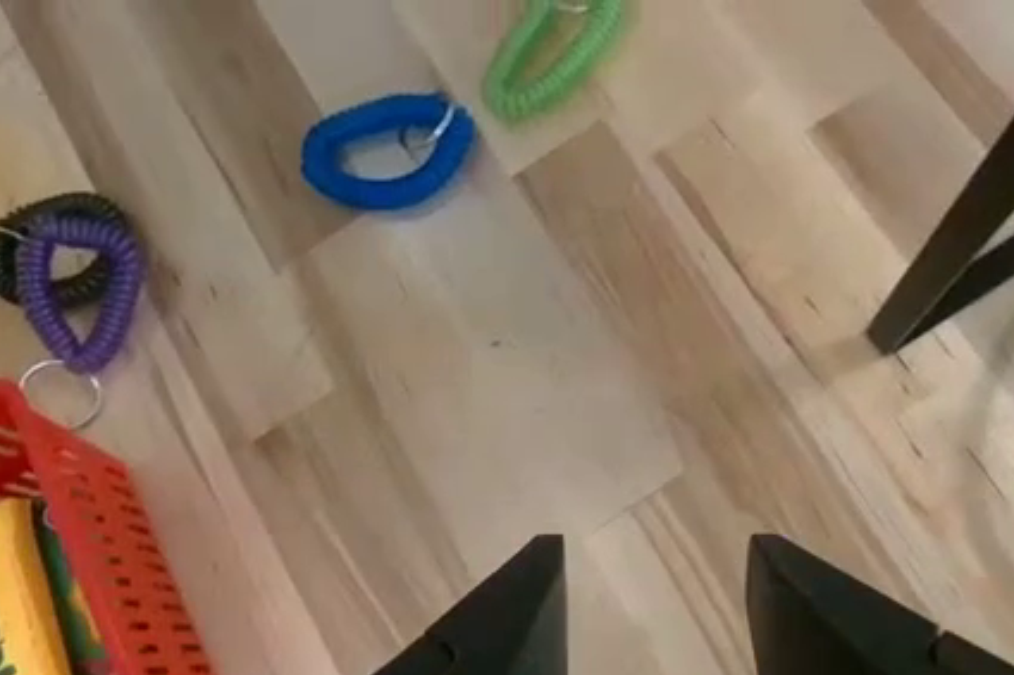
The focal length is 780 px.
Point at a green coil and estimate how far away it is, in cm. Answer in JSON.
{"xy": [521, 94], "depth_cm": 27.0}
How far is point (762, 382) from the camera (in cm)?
24.7
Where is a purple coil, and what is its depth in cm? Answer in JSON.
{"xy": [53, 230], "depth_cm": 26.3}
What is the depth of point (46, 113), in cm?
29.8
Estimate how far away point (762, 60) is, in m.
0.266
